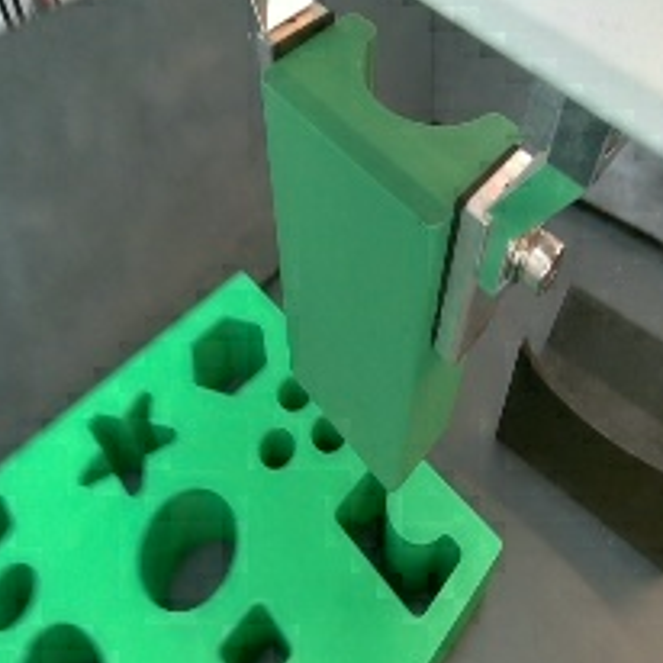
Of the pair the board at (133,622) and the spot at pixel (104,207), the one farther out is the spot at pixel (104,207).
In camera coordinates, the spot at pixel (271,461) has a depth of 316 mm.
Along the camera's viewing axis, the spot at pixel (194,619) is 248 mm out.
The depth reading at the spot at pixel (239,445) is 300 mm.
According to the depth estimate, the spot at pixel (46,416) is 344 mm from the camera.
